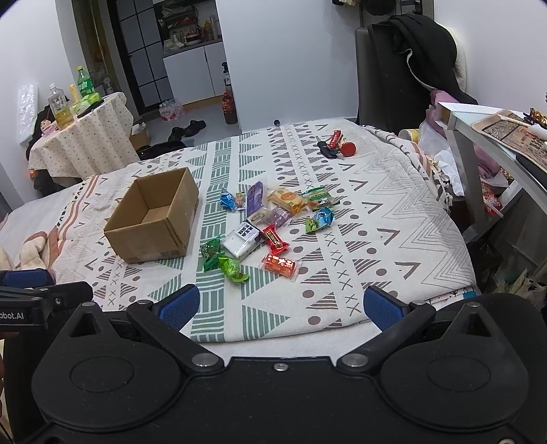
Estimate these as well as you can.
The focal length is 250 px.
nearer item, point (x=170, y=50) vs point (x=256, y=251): point (x=256, y=251)
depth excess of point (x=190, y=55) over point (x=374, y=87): 152.2 cm
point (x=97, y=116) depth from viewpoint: 85.4 cm
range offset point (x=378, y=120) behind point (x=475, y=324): 76.5 cm
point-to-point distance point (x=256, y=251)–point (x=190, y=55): 284.4 cm
